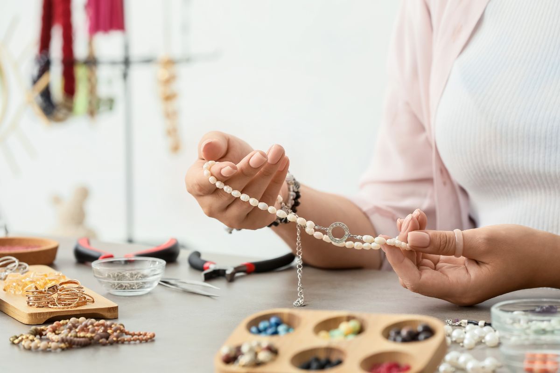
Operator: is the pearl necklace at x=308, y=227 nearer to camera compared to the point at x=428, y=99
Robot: yes
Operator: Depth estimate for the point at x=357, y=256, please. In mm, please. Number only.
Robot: 1134
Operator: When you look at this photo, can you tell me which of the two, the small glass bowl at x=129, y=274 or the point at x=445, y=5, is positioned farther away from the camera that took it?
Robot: point at x=445, y=5
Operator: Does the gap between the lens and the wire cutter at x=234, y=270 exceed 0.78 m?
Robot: yes
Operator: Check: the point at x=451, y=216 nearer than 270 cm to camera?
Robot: yes
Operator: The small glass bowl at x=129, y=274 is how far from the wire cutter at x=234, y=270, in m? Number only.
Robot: 0.137
